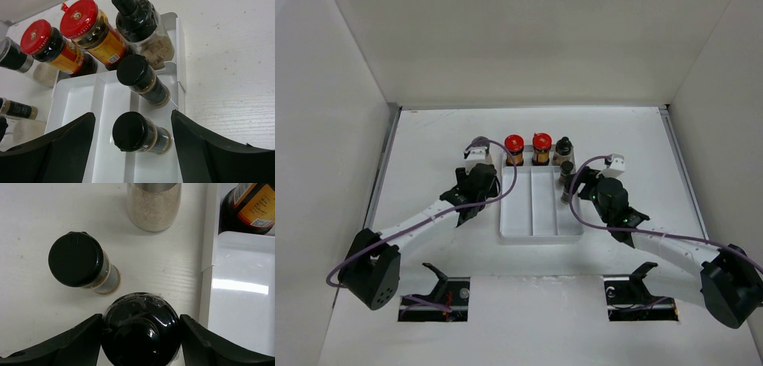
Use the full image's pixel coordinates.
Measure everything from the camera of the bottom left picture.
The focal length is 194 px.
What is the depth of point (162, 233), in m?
0.25
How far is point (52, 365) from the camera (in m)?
0.07
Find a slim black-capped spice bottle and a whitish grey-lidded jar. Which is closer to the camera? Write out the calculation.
Slim black-capped spice bottle: at (82, 264), depth ≈ 13.7 cm
Whitish grey-lidded jar: at (153, 203), depth ≈ 18.5 cm
Depths: 13.7 < 18.5
Answer: slim black-capped spice bottle
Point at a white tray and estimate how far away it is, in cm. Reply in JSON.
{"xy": [250, 289], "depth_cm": 24.0}
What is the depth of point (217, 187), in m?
0.21
